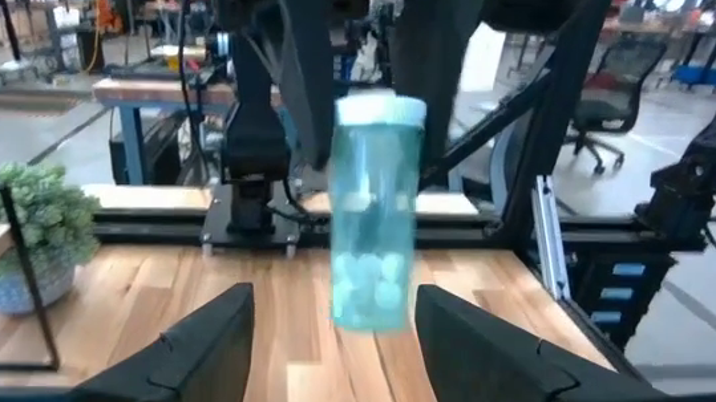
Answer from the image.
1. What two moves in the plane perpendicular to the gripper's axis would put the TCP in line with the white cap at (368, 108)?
0.3 in right, 1.8 in up.
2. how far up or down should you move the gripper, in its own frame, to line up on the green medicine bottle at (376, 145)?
1.4 in up.
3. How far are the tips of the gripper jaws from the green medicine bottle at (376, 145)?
Roughly 1.8 in.
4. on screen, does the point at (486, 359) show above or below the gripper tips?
Below.
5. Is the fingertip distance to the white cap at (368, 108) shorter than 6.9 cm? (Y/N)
Y.
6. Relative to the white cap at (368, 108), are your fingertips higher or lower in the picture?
Lower.
